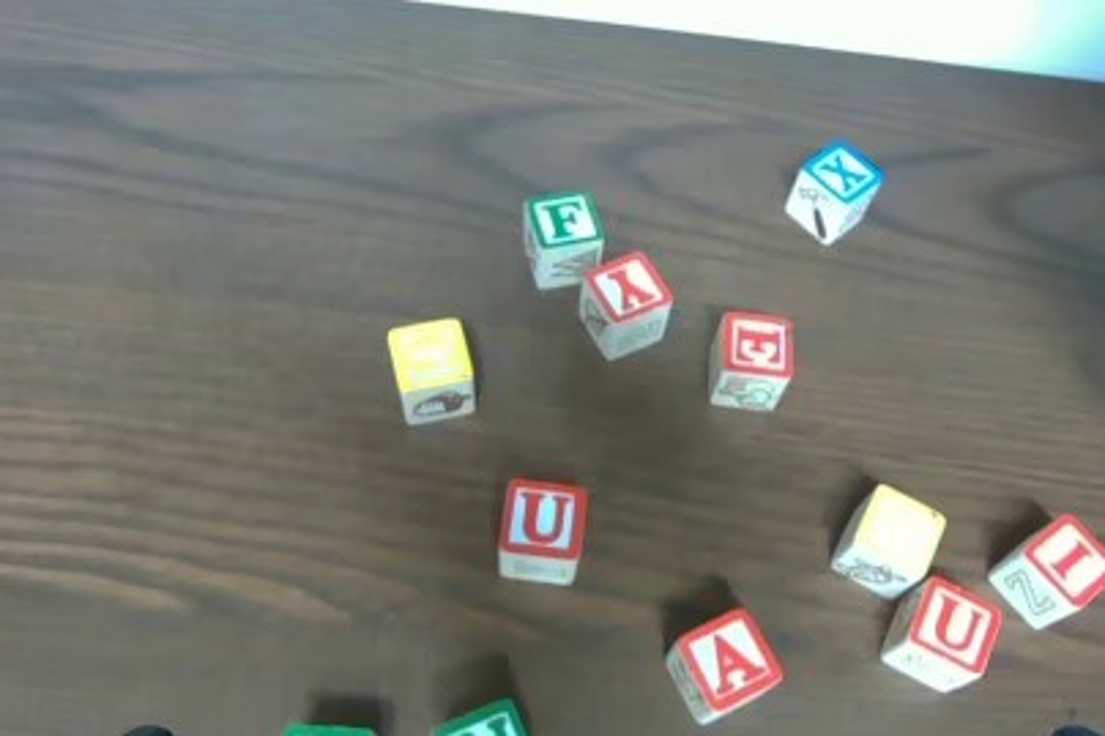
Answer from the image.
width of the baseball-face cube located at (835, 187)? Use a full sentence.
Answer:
In reality, the baseball-face cube located at (835, 187) is 4 centimeters wide.
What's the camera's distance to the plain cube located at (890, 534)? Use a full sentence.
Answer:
From the viewpoint of this photo, the plain cube located at (890, 534) is 34 centimeters away.
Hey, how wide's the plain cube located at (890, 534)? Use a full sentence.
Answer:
The breadth of the plain cube located at (890, 534) is about 3 centimeters.
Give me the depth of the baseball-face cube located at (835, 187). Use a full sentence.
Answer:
The range from the camera to the baseball-face cube located at (835, 187) is 42 centimeters.
